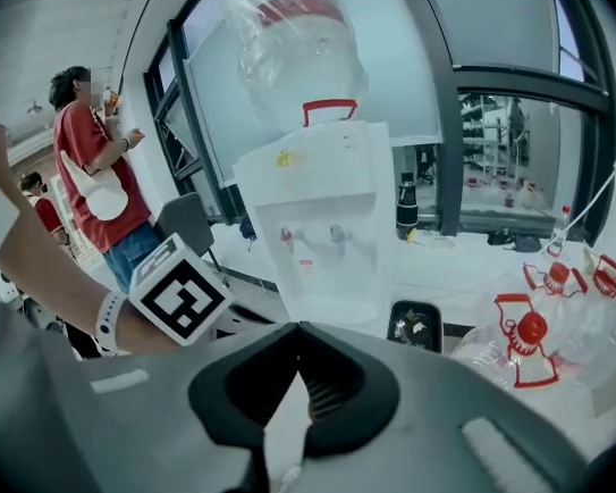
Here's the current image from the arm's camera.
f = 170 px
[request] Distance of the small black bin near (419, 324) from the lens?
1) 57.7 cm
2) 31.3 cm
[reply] 1) 57.7 cm
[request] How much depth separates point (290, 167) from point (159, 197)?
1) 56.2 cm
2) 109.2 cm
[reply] 2) 109.2 cm
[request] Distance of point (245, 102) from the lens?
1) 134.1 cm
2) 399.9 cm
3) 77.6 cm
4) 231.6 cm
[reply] 3) 77.6 cm
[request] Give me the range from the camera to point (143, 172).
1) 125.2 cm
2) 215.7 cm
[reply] 1) 125.2 cm
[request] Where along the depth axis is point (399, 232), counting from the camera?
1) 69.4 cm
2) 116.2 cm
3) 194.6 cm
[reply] 1) 69.4 cm
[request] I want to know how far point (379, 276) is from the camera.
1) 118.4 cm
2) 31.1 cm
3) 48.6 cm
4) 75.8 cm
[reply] 2) 31.1 cm
